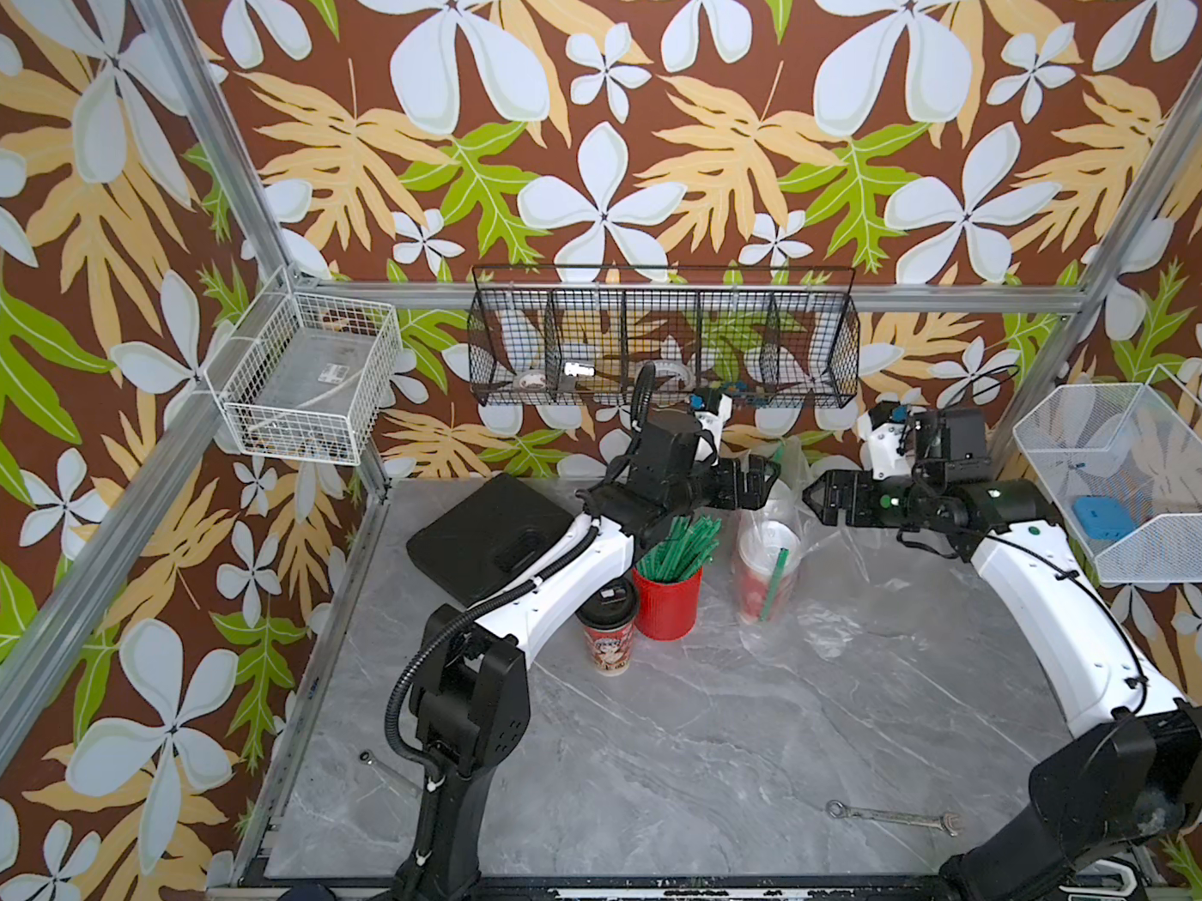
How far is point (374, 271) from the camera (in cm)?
93.1
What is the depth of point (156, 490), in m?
0.659
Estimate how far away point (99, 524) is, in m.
0.619
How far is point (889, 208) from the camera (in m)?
0.862
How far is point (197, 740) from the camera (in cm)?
76.8
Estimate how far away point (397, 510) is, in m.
1.204
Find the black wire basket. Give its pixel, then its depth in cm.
(584, 335), 101.1 cm
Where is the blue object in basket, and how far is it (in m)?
(1106, 517), 0.815 m
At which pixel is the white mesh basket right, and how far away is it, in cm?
(1144, 486), 85.2 cm
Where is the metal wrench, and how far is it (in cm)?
(837, 808), 84.9 cm
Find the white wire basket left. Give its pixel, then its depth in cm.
(298, 374), 88.0 cm
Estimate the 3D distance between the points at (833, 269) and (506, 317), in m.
0.497
